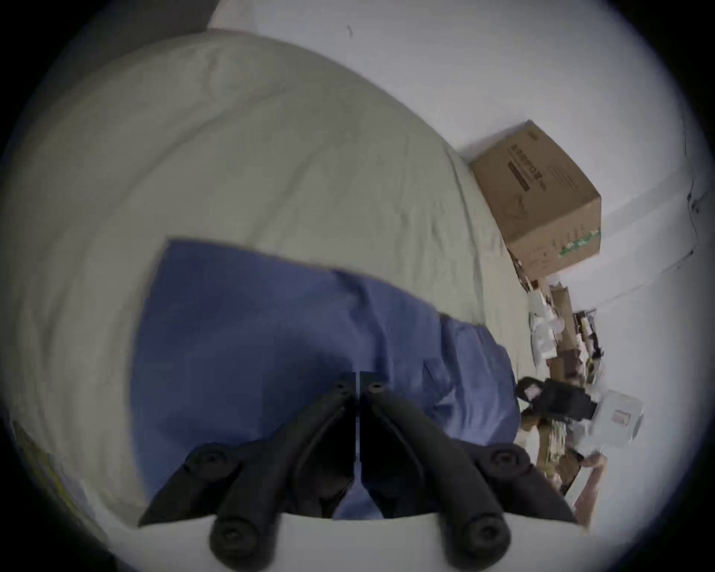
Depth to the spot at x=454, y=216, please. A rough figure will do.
15 inches.
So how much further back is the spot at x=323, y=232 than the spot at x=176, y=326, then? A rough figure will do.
4 inches.
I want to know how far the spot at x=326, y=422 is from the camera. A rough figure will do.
3 inches.
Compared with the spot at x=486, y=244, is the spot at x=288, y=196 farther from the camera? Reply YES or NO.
NO.
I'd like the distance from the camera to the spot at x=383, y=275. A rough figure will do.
8 inches.
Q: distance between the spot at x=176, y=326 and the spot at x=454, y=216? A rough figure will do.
18 inches.
